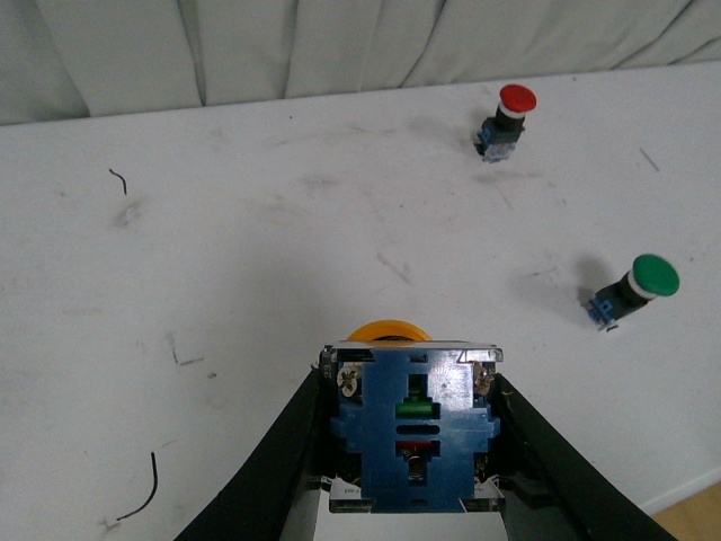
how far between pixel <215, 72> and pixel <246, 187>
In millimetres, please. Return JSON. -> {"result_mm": 116}
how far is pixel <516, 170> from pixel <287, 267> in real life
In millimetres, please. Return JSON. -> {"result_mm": 279}
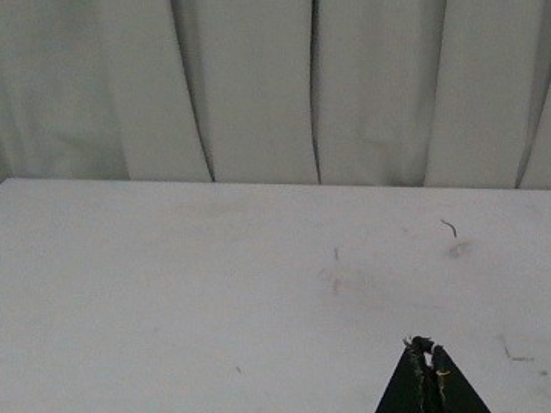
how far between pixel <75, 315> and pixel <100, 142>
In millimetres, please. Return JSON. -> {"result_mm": 244}
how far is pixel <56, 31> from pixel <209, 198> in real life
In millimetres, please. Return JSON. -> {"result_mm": 225}
